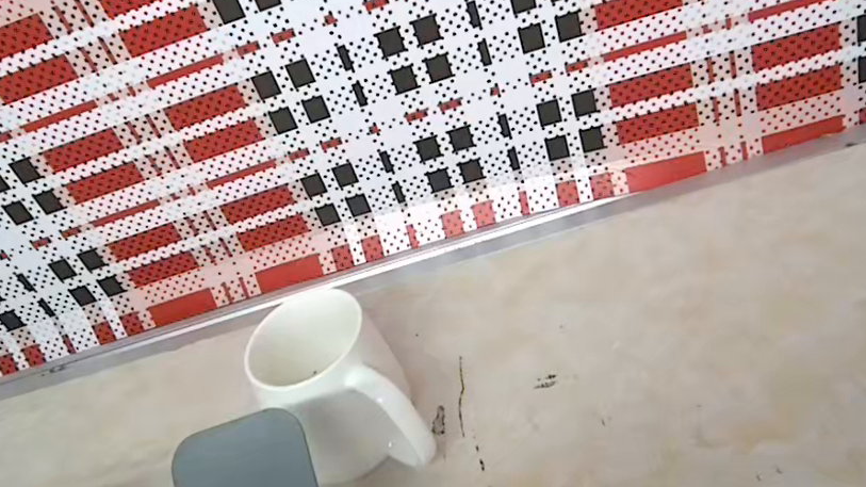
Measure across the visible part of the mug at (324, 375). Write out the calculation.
Real size ~ 11.6 cm
Edge pixels: (287, 301), (371, 469)
Size in pixels = sqrt((371 - 287)**2 + (469 - 301)**2) = 188 px
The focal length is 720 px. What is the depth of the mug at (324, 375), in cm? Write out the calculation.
Depth = focal length * real size / size in pixels = 720 * 11.6 / 188 = 44.4 cm
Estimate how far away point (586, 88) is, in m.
0.600
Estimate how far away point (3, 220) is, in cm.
64.2
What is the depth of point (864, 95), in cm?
58.8
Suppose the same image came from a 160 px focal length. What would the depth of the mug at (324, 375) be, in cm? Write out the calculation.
Depth = focal length * real size / size in pixels = 160 * 11.6 / 188 = 9.9 cm
